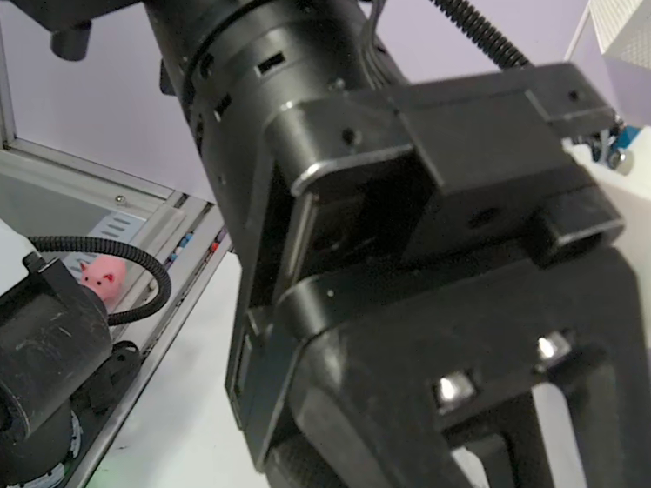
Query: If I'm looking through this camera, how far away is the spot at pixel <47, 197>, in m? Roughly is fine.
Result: about 0.62 m
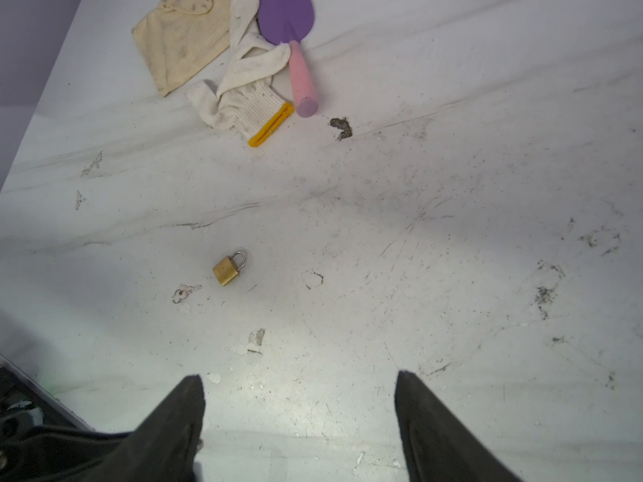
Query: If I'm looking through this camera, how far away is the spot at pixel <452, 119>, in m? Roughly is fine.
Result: about 0.30 m
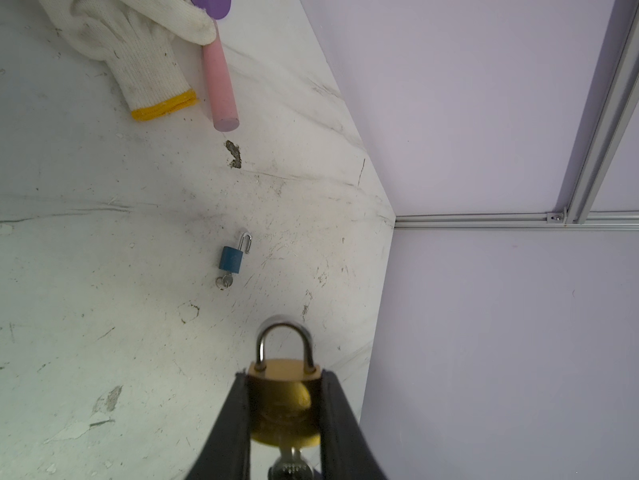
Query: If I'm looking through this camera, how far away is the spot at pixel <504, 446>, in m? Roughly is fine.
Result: about 0.60 m
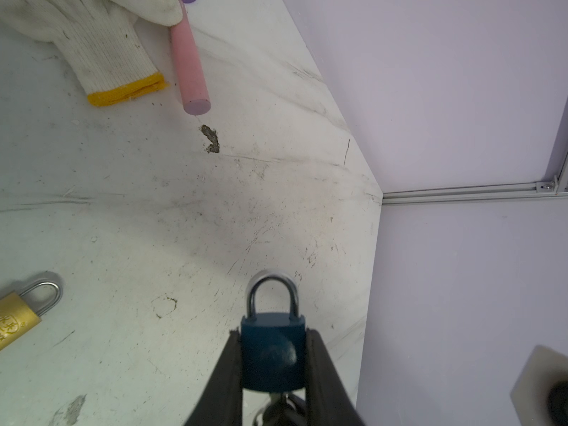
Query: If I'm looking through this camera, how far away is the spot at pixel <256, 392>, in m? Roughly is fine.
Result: about 0.07 m
